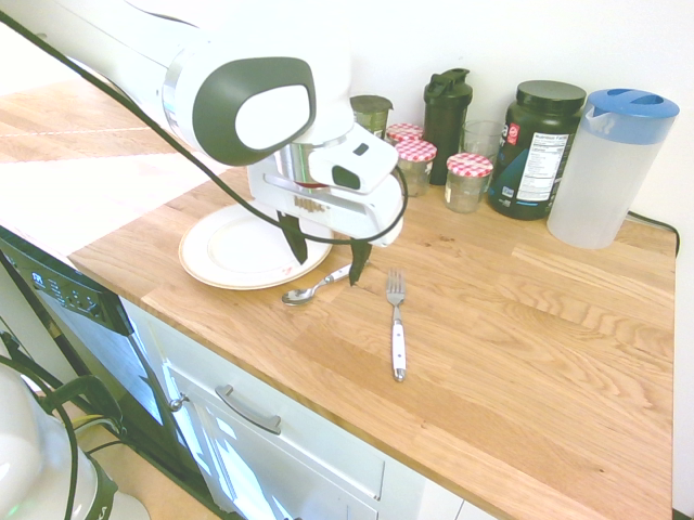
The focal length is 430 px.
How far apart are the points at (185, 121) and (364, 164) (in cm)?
16.8
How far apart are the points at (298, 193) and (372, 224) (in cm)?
9.8
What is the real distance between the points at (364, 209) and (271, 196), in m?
0.133
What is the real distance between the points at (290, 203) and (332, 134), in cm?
13.0
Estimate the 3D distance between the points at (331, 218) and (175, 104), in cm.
21.3
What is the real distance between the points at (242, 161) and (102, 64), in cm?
13.6
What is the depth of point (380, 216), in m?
0.445
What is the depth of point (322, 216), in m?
0.501
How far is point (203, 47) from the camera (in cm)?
32.4
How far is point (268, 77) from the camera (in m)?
0.315
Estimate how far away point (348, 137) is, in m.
0.427
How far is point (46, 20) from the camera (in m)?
0.296
